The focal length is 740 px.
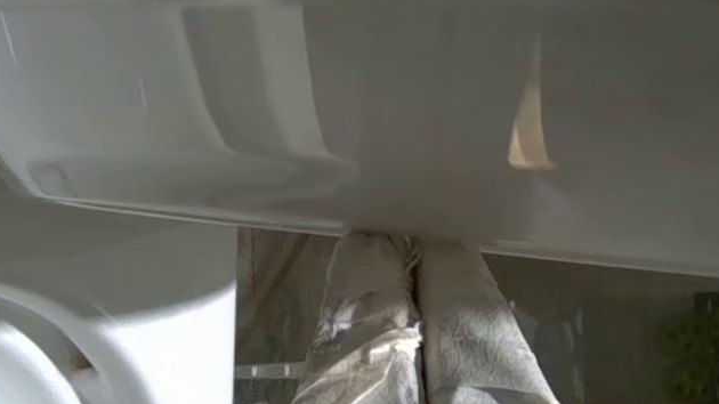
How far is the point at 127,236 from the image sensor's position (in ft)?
1.374

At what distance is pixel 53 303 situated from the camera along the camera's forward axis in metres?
0.375

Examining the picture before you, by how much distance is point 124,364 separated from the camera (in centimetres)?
41.2

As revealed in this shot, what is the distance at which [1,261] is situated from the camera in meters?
0.352

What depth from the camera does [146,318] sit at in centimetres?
42.3
